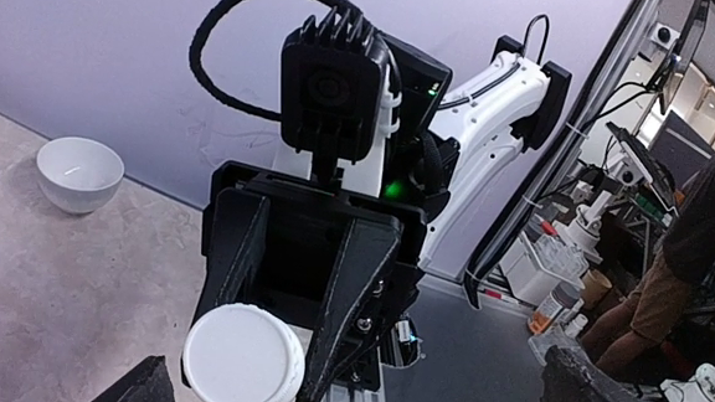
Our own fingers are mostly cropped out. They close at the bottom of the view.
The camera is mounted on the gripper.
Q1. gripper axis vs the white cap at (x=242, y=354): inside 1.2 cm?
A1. no

